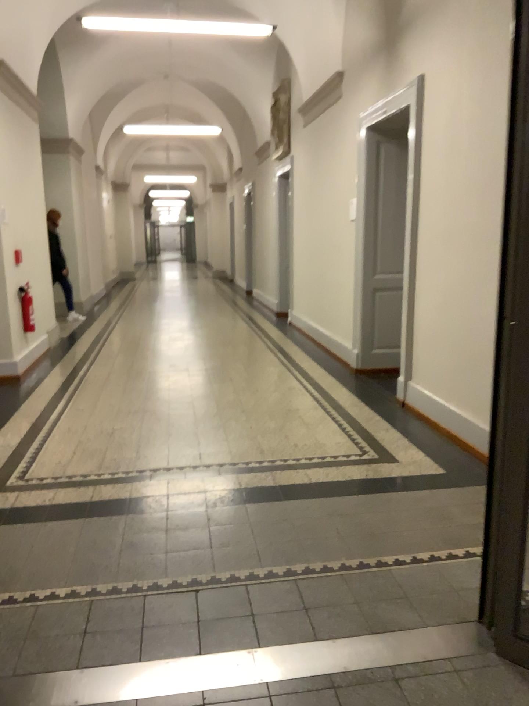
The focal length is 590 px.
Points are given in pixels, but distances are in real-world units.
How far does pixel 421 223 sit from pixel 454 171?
0.52m

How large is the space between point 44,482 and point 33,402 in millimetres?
1632

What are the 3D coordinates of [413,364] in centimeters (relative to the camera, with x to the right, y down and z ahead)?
(118, 15, 466)

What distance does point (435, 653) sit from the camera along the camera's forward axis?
1934 mm

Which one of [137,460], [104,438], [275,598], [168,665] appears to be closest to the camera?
[168,665]

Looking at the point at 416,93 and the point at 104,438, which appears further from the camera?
the point at 416,93

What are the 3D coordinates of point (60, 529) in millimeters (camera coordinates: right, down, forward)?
(-951, 864, 2770)

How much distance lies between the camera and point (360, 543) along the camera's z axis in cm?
263

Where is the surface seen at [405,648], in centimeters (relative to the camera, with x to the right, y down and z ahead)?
(47, 100, 196)

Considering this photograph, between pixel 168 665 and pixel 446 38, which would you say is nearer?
pixel 168 665

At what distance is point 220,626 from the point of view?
2.07 m

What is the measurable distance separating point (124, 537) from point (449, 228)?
9.34ft

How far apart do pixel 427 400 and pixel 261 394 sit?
1337 millimetres

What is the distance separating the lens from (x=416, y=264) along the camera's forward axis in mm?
4453

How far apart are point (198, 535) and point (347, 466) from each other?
1.12 m

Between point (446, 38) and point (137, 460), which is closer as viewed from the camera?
point (137, 460)

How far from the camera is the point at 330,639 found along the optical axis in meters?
2.00

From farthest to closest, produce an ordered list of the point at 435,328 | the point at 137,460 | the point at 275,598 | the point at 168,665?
the point at 435,328 > the point at 137,460 > the point at 275,598 > the point at 168,665

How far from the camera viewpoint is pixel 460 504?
117 inches

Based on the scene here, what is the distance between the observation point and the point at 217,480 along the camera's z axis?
332 centimetres

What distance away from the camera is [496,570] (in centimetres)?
196

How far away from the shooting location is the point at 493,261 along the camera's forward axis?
3.41 m

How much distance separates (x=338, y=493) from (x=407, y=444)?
0.88 m
